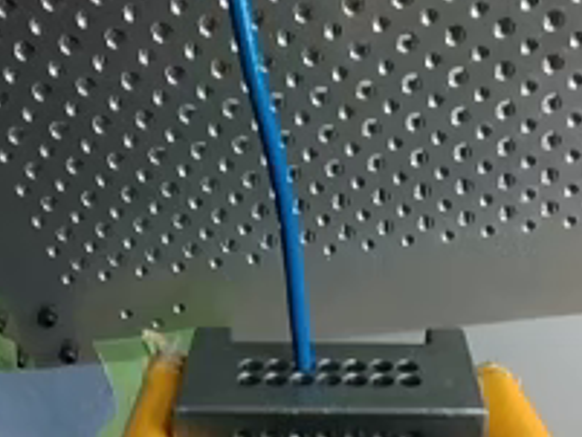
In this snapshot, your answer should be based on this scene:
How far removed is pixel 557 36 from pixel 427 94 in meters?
0.06

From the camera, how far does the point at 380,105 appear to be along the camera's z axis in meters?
0.39

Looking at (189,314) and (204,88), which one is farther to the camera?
(189,314)

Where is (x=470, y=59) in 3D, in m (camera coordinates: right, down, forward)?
(0.076, -0.068, 0.372)

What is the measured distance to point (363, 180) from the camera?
419 millimetres

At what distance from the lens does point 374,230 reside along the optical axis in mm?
434

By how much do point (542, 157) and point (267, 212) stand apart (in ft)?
0.44

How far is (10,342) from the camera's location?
490 mm

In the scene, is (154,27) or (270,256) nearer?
(154,27)

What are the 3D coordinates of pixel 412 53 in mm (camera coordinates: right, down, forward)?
(52, -70, 371)

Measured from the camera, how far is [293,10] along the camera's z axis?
361 mm

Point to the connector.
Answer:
(328,389)

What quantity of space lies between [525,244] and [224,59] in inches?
7.04

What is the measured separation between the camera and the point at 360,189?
41.8 cm

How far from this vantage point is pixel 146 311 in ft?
1.56

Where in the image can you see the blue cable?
[267,149]

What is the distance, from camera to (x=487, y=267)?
448 millimetres

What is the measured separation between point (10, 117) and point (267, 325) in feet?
0.57

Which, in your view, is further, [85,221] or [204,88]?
[85,221]
